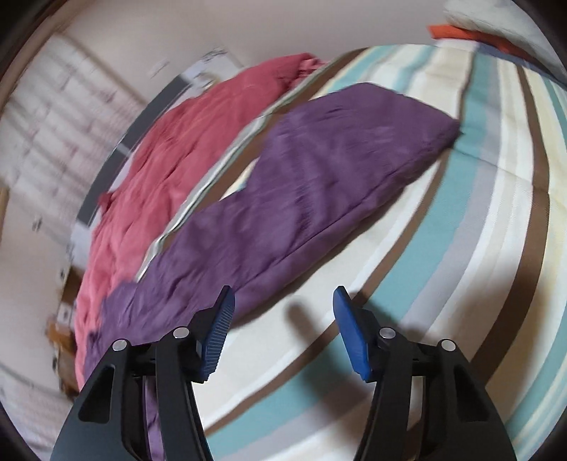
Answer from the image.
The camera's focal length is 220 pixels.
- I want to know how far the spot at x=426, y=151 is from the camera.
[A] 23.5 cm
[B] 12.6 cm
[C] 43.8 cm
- B
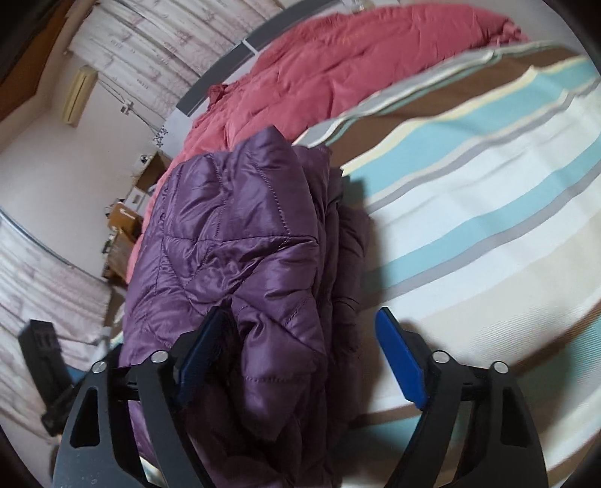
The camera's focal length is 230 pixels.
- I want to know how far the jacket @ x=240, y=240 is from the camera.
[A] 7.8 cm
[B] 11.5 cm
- B
